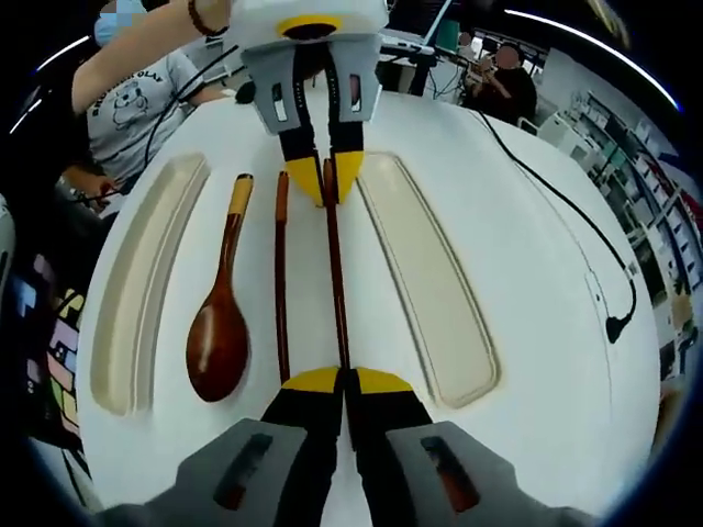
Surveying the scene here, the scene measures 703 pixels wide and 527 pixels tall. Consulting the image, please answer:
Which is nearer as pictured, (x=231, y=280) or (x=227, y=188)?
(x=231, y=280)

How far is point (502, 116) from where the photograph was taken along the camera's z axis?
1.345m

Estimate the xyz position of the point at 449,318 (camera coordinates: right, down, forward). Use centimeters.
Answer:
(6.8, 3.7, 14.2)

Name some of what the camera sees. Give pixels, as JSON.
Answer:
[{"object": "black cable", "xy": [597, 228]}]

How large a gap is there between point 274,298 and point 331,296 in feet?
0.118

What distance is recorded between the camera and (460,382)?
0.392 ft

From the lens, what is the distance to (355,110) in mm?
127

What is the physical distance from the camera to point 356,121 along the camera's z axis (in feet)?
0.436

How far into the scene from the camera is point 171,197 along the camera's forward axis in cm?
17.3

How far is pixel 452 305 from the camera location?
14.7cm

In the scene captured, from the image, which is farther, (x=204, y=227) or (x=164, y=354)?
(x=204, y=227)

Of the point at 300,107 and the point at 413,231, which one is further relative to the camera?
the point at 413,231

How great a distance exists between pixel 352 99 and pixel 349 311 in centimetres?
13.6

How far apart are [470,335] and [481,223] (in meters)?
0.114

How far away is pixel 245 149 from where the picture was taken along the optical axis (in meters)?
0.219

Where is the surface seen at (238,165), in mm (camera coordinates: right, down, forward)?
(-113, -101, 204)

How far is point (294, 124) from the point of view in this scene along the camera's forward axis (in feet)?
0.420

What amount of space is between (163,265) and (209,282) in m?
0.041
